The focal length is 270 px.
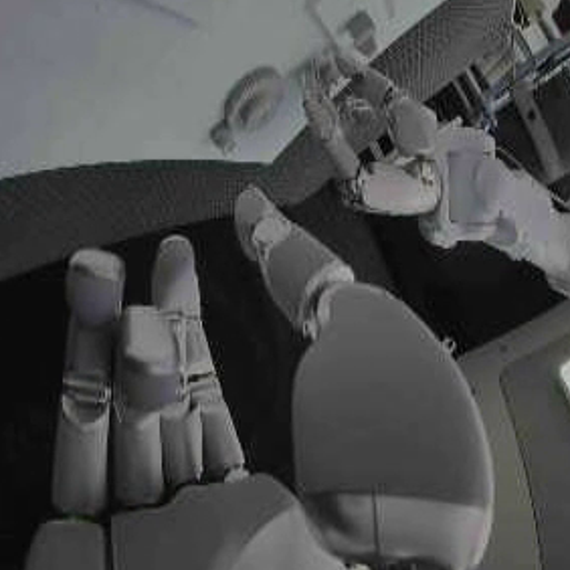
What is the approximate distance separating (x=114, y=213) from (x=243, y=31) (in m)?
0.184

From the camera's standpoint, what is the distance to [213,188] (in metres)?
0.355

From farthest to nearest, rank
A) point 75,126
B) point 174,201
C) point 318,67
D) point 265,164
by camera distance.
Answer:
1. point 265,164
2. point 174,201
3. point 318,67
4. point 75,126

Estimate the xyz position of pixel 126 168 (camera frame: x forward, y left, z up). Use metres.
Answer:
(0.201, 0.133, 0.084)

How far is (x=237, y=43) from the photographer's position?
17.1 centimetres

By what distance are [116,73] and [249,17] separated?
9.3 cm

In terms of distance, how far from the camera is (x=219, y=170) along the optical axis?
1.058 feet

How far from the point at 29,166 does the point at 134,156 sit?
0.289 ft

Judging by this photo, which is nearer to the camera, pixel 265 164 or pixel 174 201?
pixel 174 201

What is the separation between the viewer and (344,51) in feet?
0.834

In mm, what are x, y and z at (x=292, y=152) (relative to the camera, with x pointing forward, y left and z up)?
(427, -14, 172)

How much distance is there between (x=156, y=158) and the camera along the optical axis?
0.221 meters

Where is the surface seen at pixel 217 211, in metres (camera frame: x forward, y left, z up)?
(0.430, 0.109, 0.098)

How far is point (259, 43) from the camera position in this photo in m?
0.183

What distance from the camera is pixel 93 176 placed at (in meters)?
0.180

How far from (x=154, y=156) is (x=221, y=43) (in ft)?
0.330

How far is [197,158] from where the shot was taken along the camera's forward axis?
10.47 inches

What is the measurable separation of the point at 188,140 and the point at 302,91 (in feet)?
0.452

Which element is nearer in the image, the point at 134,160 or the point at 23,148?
the point at 23,148

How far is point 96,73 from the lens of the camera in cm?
11.5

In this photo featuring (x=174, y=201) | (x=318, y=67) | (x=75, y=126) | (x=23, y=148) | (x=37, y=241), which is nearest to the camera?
(x=23, y=148)

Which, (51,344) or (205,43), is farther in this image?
(51,344)
